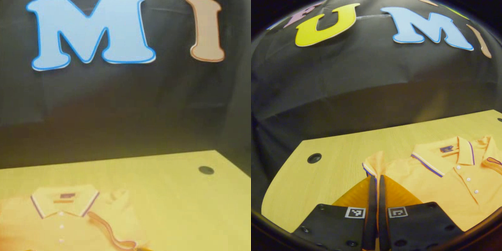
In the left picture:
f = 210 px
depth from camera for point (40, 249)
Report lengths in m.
about 0.29m
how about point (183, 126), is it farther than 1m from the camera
no
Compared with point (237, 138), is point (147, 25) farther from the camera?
no
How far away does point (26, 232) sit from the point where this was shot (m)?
about 0.32m
